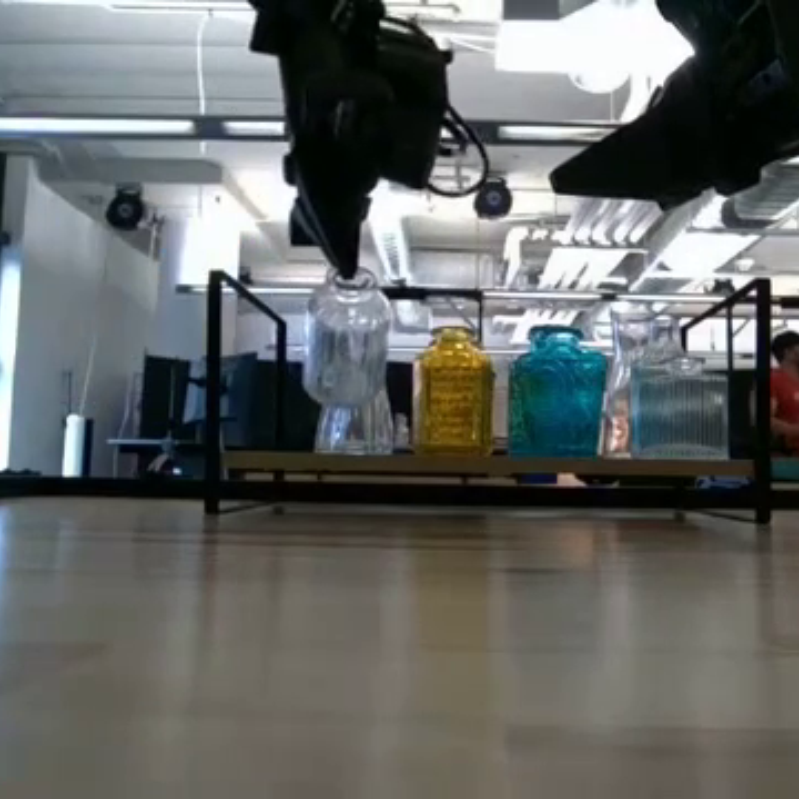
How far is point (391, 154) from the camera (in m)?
0.549
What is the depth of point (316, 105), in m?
0.477
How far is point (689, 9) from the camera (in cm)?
36.3
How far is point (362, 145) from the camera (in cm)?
50.9
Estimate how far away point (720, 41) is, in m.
0.359
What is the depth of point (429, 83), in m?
0.582
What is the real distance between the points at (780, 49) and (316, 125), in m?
0.308
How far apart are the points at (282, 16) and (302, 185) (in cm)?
14.9
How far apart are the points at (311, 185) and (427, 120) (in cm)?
10.6
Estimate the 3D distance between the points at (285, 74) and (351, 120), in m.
0.067
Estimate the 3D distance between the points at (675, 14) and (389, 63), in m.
0.258
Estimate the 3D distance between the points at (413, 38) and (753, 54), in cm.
36.1
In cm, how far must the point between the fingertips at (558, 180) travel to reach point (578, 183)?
1.1
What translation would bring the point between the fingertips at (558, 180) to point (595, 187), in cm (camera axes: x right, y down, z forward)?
1.7, 0.5, -0.7
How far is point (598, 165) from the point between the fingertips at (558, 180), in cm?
2.1
